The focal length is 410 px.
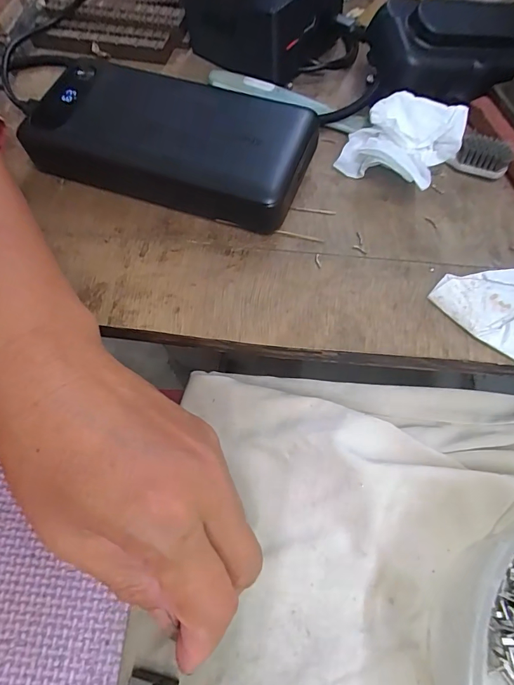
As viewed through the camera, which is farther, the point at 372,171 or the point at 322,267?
the point at 372,171

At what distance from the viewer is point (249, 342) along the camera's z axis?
0.652ft

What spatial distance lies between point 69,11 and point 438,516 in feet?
1.264

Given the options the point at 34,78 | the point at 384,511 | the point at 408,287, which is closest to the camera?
the point at 384,511

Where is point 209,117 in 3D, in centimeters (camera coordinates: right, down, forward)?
(-2.6, -12.3, 22.5)

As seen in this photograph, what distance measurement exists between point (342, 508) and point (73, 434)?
115 mm

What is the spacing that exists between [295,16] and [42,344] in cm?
23.0

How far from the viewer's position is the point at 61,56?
0.928 feet

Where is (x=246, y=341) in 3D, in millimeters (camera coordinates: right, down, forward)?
(-5, 0, 199)

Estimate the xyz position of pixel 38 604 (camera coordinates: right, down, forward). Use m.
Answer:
(-0.096, 0.115, 0.181)

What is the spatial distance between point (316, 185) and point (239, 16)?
0.108m

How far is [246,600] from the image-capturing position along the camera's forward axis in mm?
177

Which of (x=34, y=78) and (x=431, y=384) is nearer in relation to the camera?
(x=431, y=384)

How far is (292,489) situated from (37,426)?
0.369 ft

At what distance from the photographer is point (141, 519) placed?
0.399ft

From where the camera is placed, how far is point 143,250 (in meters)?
0.220

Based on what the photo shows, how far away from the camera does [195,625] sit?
0.431ft

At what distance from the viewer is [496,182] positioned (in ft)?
0.741

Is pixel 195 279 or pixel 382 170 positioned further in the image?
pixel 382 170

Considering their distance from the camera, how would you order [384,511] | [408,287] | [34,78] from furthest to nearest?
[34,78] → [408,287] → [384,511]

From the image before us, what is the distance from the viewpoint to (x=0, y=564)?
18.8 centimetres

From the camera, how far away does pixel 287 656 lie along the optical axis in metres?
0.168

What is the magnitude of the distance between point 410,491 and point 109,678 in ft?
0.483
